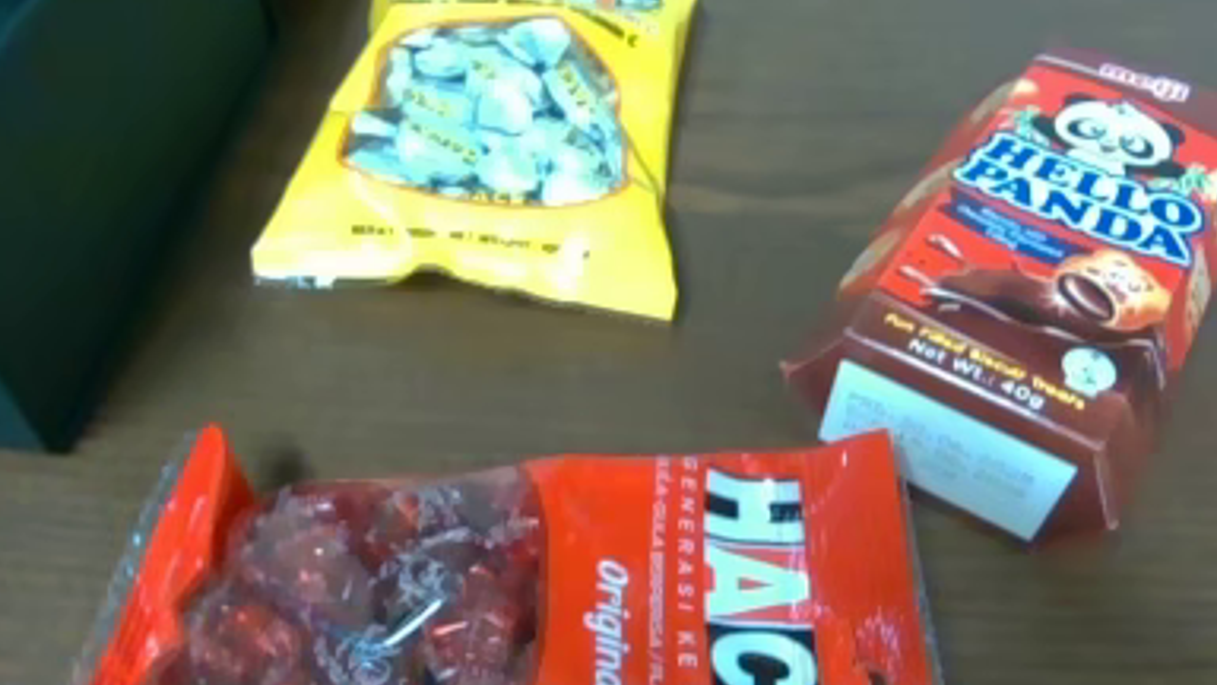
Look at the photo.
1. The Hello Panda pack at pixel (1041, 264) less wide than 5 cm?
No
2. What's the camera depth reading for the Hello Panda pack at pixel (1041, 264)?
23.6 cm
